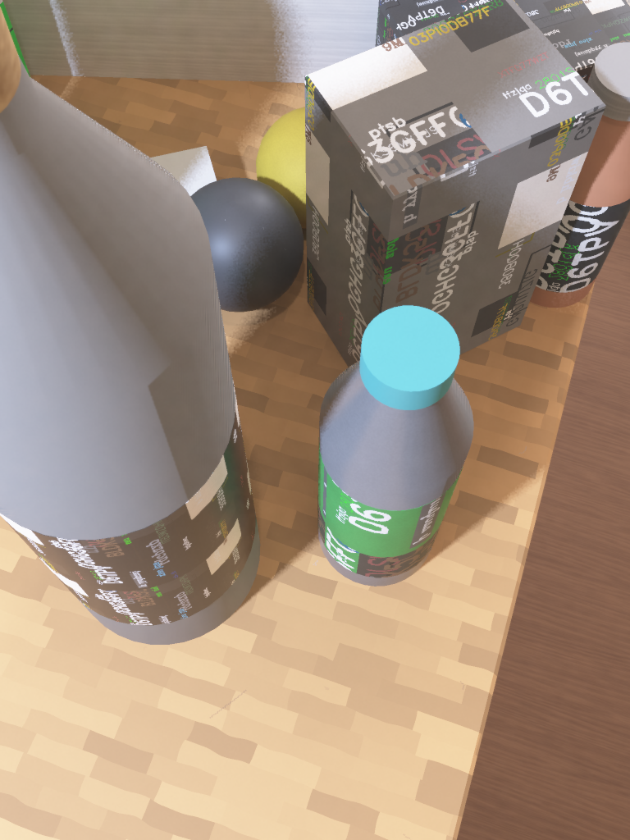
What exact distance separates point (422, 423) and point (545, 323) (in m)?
0.216

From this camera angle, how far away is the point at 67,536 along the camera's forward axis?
27.9 centimetres

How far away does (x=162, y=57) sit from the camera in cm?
54.9

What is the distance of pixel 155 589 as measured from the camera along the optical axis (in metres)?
0.339

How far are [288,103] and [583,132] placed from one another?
246 millimetres

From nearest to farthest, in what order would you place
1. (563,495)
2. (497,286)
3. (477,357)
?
(497,286)
(477,357)
(563,495)

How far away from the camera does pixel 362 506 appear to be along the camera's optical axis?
34.1cm

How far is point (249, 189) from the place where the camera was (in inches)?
17.70

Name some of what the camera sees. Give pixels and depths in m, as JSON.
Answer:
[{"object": "bottle", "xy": [391, 447], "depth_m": 0.307}]

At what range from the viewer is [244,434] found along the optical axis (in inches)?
18.32

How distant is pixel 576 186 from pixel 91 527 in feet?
0.869

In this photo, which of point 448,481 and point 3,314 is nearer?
point 3,314

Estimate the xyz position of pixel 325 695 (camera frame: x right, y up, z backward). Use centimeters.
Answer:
(0.5, -12.1, -41.2)

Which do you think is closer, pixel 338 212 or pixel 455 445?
pixel 455 445

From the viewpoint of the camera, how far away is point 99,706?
1.346 ft

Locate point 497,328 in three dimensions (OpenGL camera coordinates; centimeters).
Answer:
(9.3, 4.7, -47.9)

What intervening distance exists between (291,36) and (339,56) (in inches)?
1.20

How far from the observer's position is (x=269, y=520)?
44.6 cm
